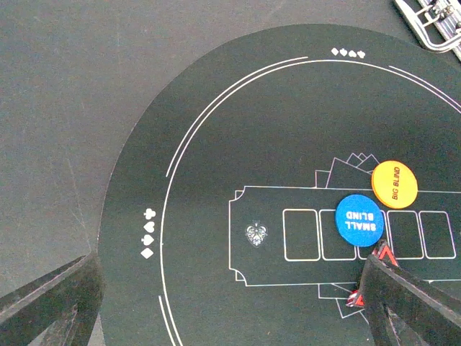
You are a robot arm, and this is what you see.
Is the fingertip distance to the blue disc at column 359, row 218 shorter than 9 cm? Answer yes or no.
no
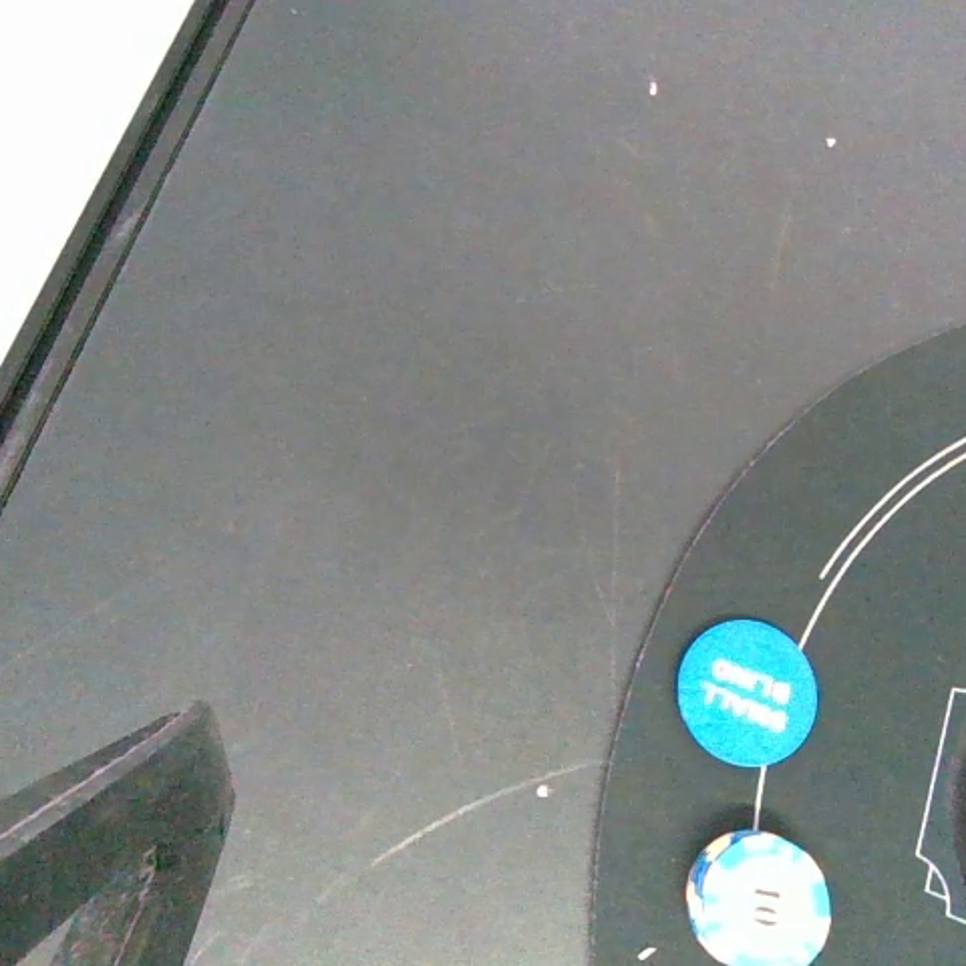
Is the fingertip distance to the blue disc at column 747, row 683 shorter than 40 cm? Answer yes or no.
yes
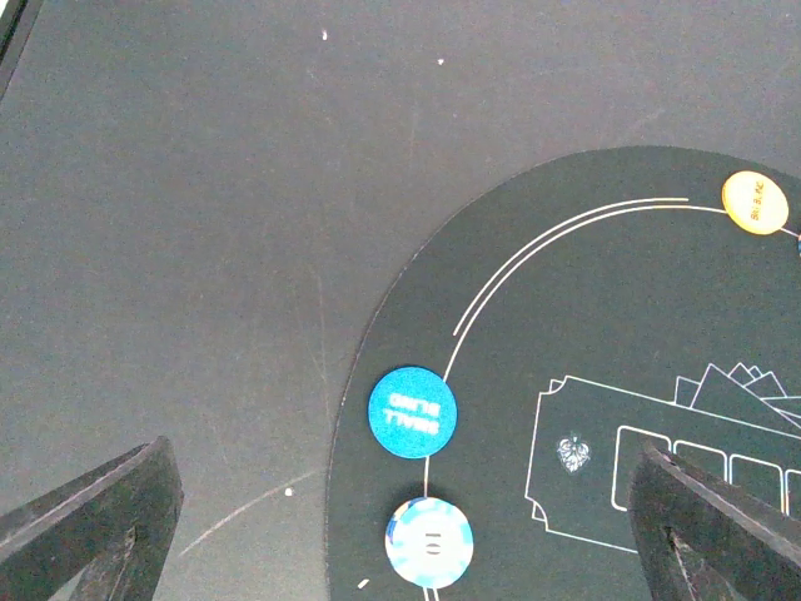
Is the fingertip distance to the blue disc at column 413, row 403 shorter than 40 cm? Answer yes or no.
yes
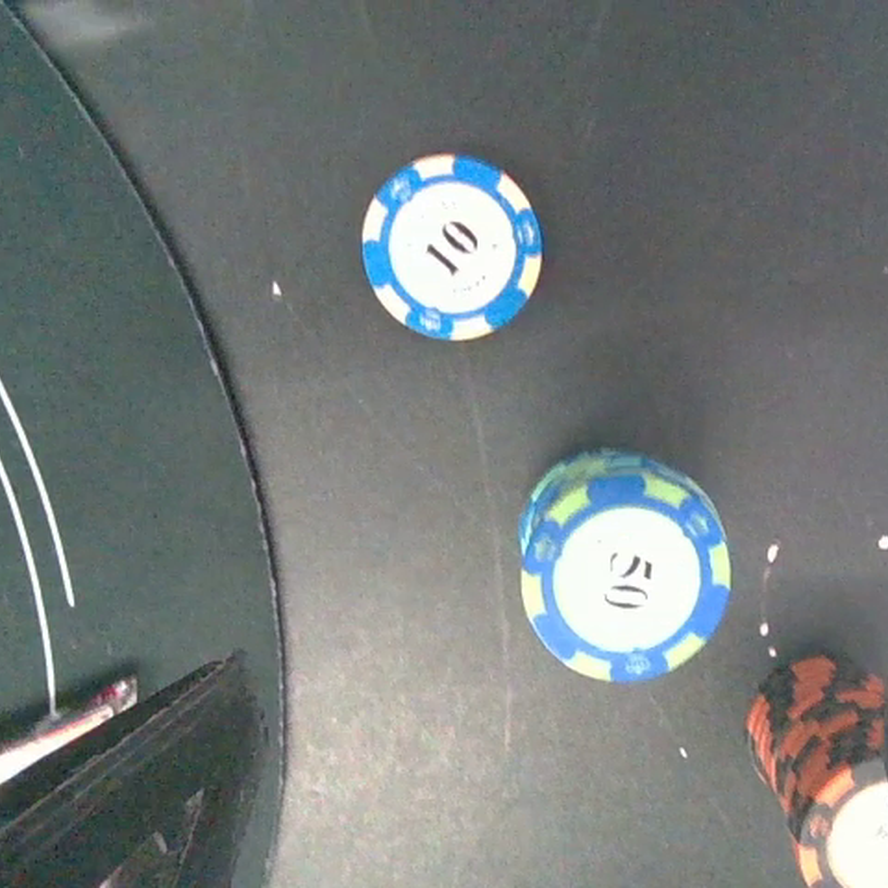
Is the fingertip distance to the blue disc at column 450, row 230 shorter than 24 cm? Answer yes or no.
yes
